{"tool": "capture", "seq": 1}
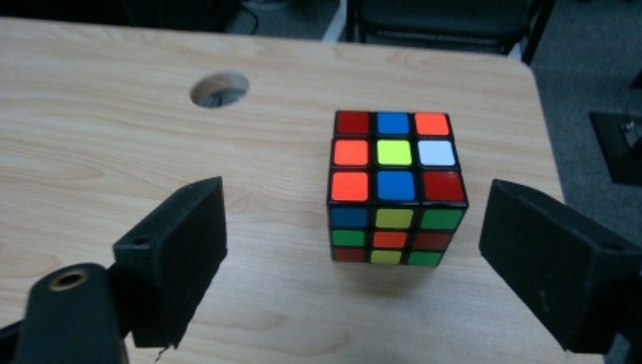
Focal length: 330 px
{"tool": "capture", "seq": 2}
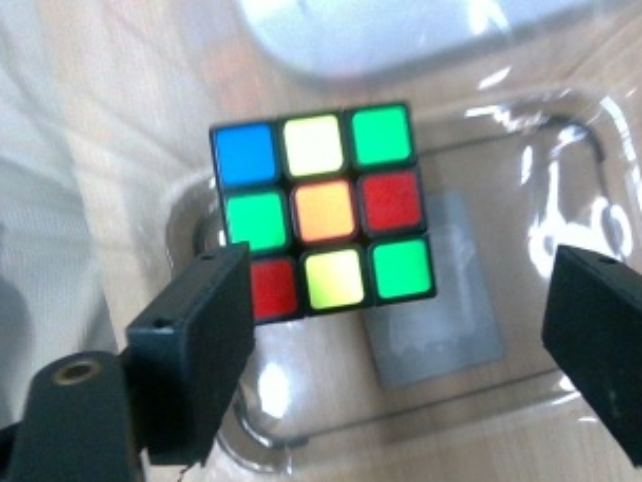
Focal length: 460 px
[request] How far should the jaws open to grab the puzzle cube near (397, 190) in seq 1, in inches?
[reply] 2.2 inches.
